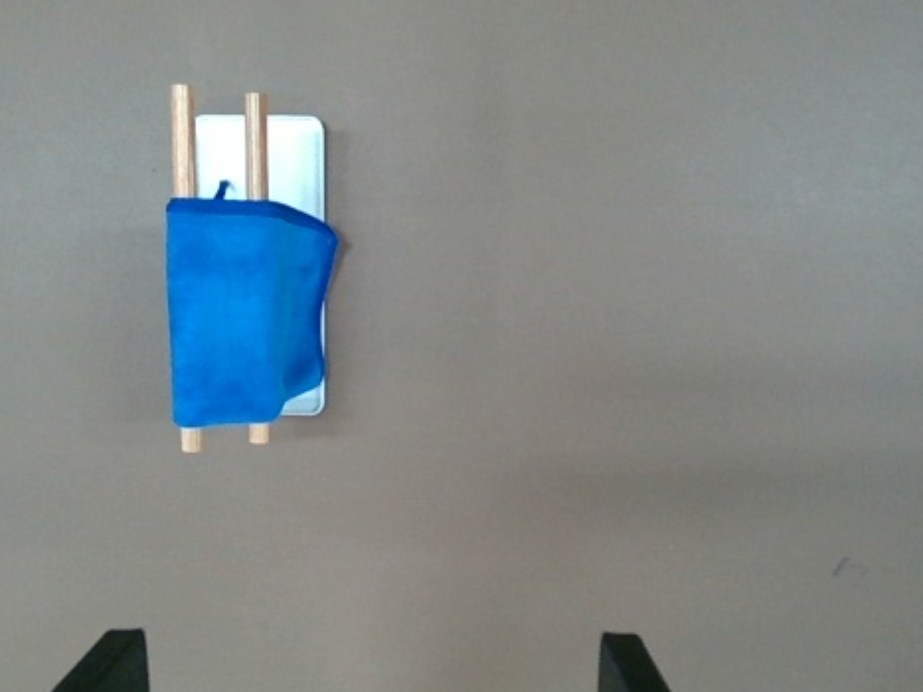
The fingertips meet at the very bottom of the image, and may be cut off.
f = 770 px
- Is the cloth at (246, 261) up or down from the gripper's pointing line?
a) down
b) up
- b
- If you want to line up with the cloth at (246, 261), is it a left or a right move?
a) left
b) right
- a
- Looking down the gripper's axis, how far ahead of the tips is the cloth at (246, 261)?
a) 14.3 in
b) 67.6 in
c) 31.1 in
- a
